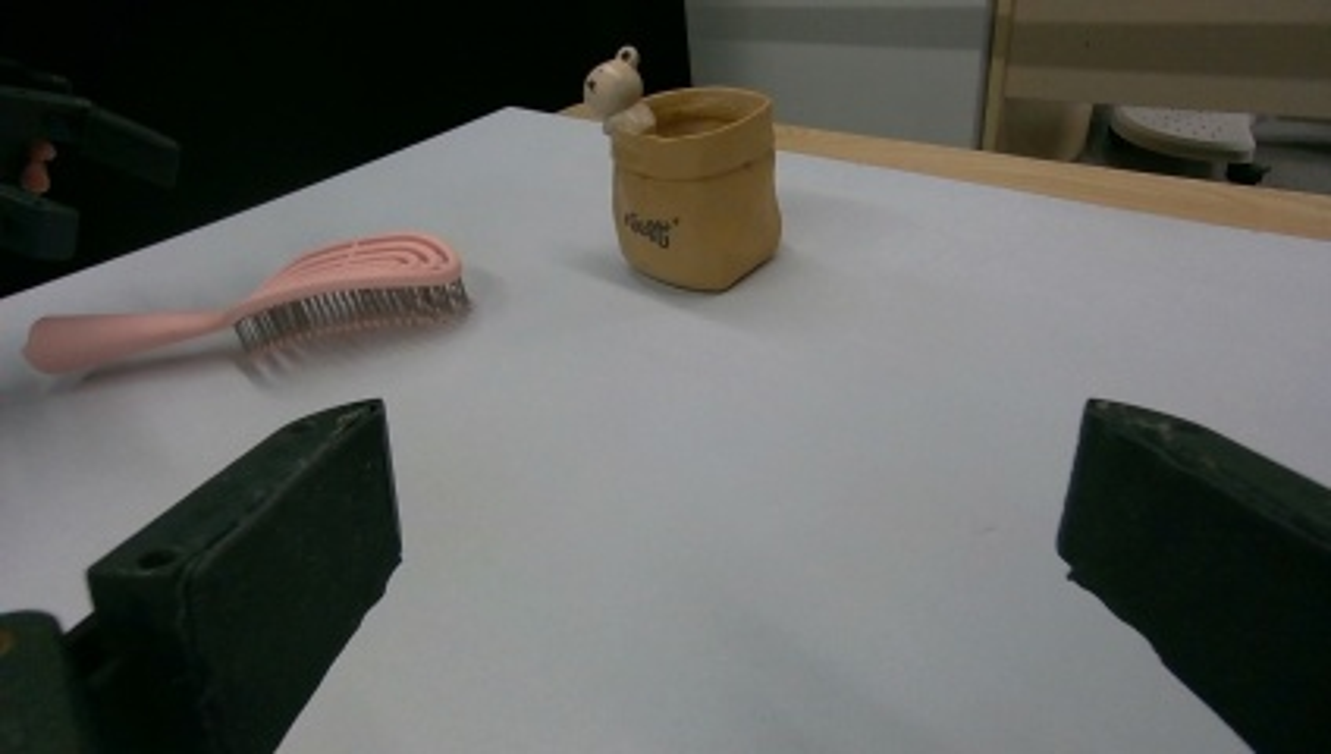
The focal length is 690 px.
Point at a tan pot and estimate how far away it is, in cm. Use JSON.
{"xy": [692, 190], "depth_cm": 29.8}
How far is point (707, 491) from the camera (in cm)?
22.7
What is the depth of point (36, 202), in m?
0.266
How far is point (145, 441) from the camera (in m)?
0.308
